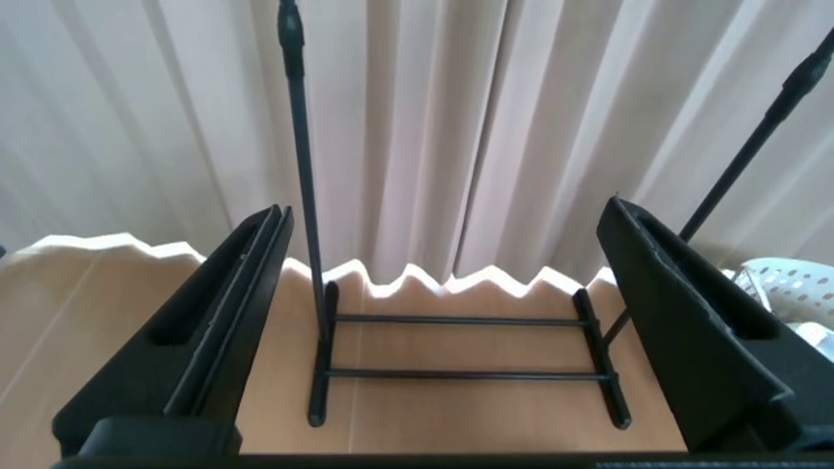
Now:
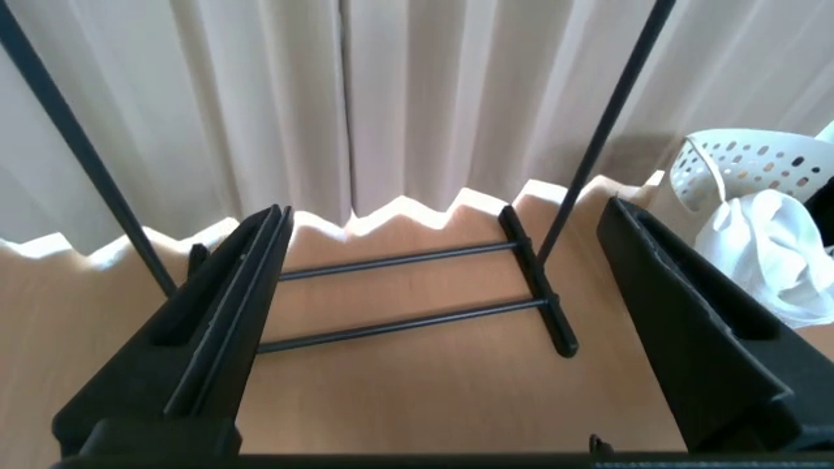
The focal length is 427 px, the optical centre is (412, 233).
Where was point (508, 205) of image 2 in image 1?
[583, 287]
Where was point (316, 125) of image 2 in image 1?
[441, 210]
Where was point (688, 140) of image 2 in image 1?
[743, 267]
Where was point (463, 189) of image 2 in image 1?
[545, 267]
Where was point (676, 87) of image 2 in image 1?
[746, 214]
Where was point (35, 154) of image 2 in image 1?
[246, 206]
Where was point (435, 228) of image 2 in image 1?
[518, 298]
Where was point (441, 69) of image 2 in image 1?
[545, 182]
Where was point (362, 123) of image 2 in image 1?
[477, 213]
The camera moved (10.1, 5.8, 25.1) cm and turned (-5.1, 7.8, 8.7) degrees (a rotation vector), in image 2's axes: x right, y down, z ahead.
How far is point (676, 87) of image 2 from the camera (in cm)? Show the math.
Same point in image 1: (746, 214)
Lens distortion: small
With the camera's turn undone = (746, 214) rotated by (5.1, -7.8, -8.7) degrees = (656, 137)
Parallax in y = 137 - 87 = 50 px
Pixels from centre = 137 - 233 = -96 px
Depth = (focal length * move down - pixels from centre * move ahead) / parallax = (427 * 5.8 - (-96) * 25.1) / 50 = (2476.6 - (-2409.6)) / 50 = 4886.2 / 50 = 97.7 cm
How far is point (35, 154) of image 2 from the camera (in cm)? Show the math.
Same point in image 1: (246, 206)
Lens distortion: small
With the camera's turn undone = (246, 206) rotated by (5.1, -7.8, -8.7) degrees = (168, 197)
Parallax in x = 168 - 35 = 133 px
Pixels from centre = 168 - 412 = -244 px
Depth = (focal length * move right - pixels from centre * move ahead) / parallax = (427 * 10.1 - (-244) * 25.1) / 133 = (4312.7 - (-6124.4)) / 133 = 10437.1 / 133 = 78.5 cm
